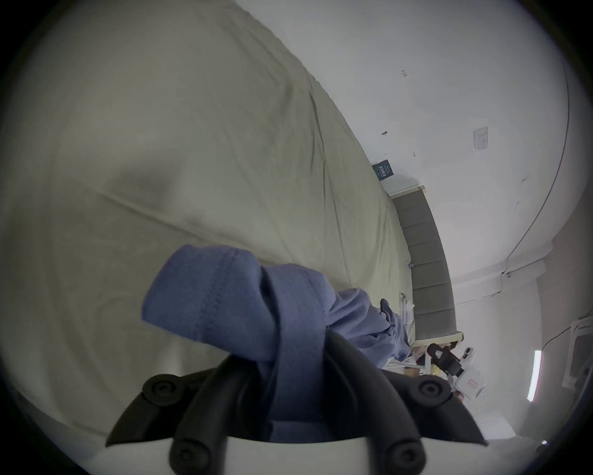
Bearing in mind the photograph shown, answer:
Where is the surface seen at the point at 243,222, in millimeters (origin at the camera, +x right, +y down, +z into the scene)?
(-51, -15, 167)

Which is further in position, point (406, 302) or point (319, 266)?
point (406, 302)

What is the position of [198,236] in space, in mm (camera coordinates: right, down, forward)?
(-77, -1, 128)

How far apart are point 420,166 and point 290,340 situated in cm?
156.8

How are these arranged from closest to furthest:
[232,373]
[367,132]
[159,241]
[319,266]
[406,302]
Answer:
[232,373] < [159,241] < [319,266] < [406,302] < [367,132]

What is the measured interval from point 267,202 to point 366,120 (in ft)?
3.593

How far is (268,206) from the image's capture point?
0.201 metres

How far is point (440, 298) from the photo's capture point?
2.702 ft

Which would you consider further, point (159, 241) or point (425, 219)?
point (425, 219)

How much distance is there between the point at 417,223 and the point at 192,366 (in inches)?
56.56

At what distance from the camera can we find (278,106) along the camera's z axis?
0.285 m

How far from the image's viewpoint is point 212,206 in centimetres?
14.4

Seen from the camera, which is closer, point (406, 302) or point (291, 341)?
point (291, 341)

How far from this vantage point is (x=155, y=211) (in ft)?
0.339

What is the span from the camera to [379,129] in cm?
94.6

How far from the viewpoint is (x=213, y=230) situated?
5.52 inches

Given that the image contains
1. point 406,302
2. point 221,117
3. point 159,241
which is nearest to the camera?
point 159,241

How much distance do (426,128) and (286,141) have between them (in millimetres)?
1203

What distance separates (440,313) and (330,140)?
111.2cm

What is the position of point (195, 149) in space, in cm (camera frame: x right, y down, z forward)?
(-9.5, -8.3, 13.8)

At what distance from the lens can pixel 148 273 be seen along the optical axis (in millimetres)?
92

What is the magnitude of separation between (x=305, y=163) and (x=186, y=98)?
0.218 meters

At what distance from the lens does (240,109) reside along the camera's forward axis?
199 mm
